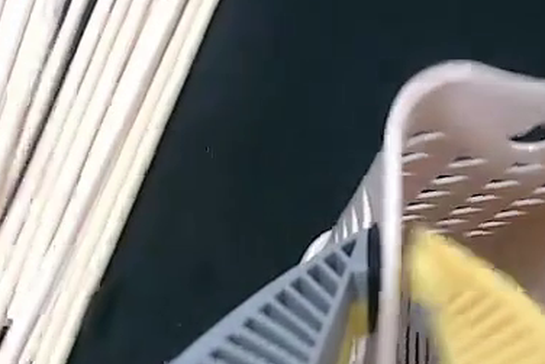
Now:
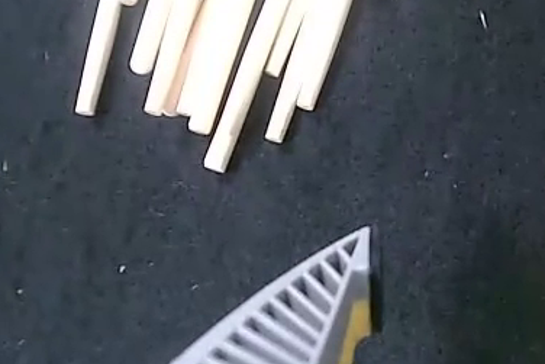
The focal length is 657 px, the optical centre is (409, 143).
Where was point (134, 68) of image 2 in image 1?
out of view
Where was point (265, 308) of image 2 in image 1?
on the gripper
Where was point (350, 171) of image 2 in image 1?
out of view
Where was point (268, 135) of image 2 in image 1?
out of view
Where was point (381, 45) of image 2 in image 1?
out of view
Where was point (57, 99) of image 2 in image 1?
out of view
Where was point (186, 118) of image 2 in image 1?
out of view
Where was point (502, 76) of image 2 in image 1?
out of view
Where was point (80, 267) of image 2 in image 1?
out of view
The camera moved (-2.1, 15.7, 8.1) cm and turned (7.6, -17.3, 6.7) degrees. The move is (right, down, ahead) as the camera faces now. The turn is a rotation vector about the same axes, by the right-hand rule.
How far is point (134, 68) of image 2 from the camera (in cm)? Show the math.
Match in image 1: out of view, so can't triangulate
Depth ≈ 17.9 cm
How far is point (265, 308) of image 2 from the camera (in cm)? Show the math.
Match in image 1: it moves with the camera, so can't triangulate
Depth ≈ 10.6 cm
